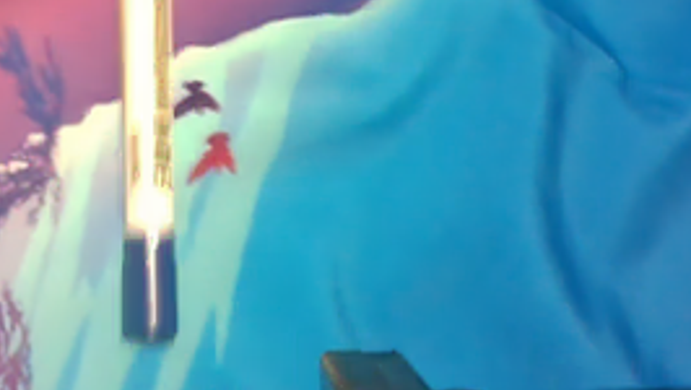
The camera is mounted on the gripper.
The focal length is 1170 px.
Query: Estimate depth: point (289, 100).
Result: Approx. 39.0 cm
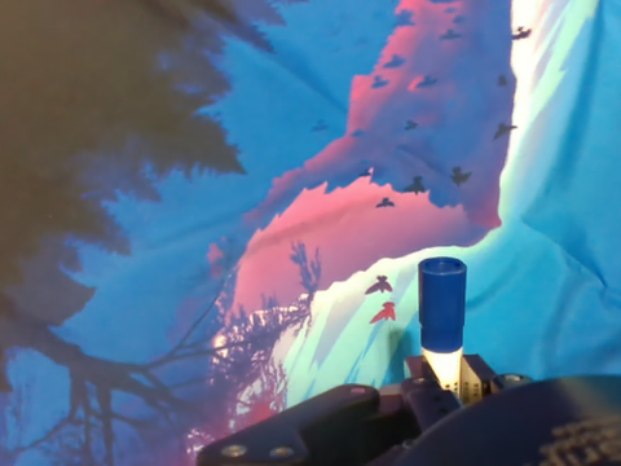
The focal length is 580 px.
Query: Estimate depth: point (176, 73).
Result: Approx. 40.6 cm
